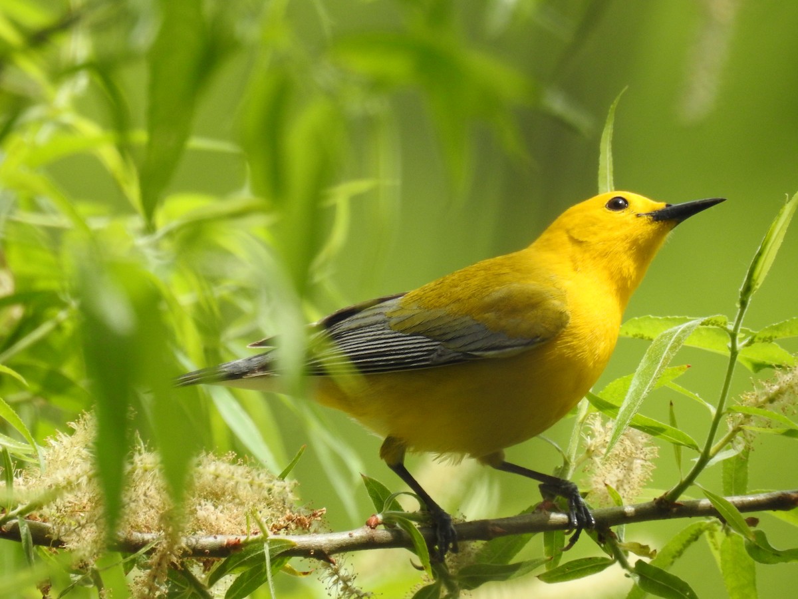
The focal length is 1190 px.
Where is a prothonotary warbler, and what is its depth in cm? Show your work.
Position in the image: (486, 343)
Endpoints: (179, 383), (721, 199)
Apparent span = √((721 - 179)² + (383 - 199)²) = 572 px
Actual span ≈ 14.8 cm
Distance from the camera = focal length × actual span / apparent span = 1190 × 14.8 / 572 = 30.8 cm
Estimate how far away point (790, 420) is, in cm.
21.8
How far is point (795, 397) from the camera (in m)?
0.222
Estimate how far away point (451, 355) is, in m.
0.303
